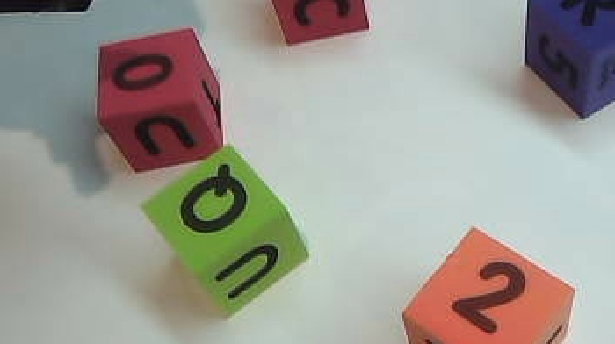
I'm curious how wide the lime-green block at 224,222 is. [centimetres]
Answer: 5.1 centimetres.
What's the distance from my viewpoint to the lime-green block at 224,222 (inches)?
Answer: 14.3 inches.
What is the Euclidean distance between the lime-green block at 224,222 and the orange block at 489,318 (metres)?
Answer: 0.127 metres.
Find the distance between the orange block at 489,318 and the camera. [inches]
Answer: 12.6 inches.
